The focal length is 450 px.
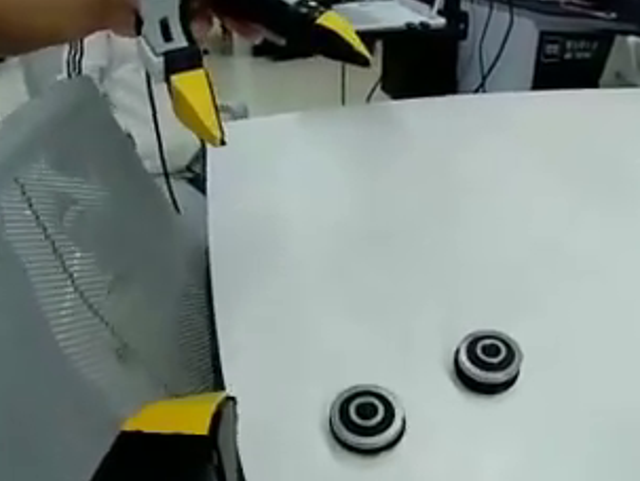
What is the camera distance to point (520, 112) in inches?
25.16

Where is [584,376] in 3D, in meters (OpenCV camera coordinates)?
(0.172, 0.098, 0.254)

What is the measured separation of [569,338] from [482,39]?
7.152 feet

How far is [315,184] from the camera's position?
0.48 m

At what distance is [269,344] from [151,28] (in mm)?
225

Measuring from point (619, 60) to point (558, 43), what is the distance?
0.38 m

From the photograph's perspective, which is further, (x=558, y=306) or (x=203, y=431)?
(x=558, y=306)

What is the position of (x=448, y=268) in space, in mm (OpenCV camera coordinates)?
(106, 25, 360)

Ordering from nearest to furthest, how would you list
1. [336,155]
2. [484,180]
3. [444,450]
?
[444,450] → [484,180] → [336,155]

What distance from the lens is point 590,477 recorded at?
19.6 cm

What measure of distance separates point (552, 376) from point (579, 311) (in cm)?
7.4

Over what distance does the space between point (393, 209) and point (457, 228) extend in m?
0.07

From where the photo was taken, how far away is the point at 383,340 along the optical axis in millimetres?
305

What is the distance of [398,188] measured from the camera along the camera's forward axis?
1.533 feet

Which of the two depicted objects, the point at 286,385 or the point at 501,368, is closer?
the point at 501,368

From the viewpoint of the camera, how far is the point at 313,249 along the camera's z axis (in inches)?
15.45

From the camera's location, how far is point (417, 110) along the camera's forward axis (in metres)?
0.66

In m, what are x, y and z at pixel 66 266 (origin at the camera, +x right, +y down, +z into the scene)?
(-0.161, 0.020, 0.249)

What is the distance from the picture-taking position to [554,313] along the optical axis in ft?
1.00

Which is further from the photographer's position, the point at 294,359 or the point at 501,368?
the point at 294,359

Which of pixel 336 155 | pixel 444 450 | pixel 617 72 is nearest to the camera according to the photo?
pixel 444 450

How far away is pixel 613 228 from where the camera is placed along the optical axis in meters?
0.38

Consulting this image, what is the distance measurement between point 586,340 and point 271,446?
8.98 inches
